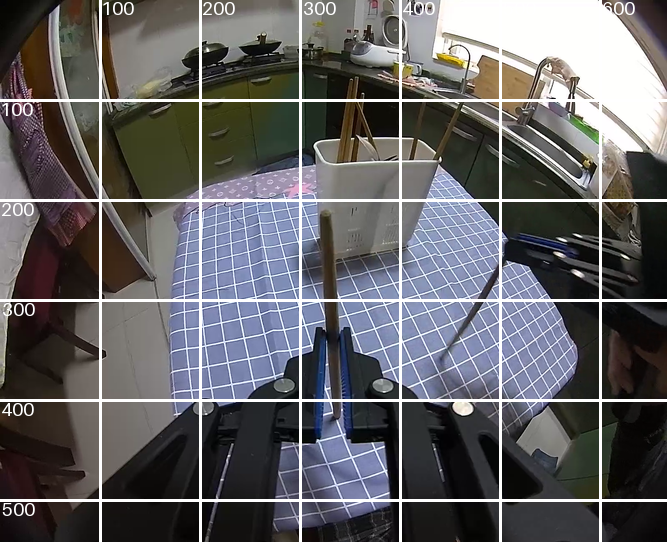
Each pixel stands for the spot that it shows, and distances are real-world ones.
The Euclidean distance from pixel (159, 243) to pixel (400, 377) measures 63 in.
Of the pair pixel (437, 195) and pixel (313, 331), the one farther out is pixel (437, 195).
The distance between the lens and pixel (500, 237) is 16 in.
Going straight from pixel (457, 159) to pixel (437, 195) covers 21 in.
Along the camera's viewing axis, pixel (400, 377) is 11 in out.
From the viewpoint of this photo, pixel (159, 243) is 53 in away.
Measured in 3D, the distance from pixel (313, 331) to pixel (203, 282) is 7 in.
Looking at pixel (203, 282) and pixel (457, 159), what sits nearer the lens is pixel (203, 282).
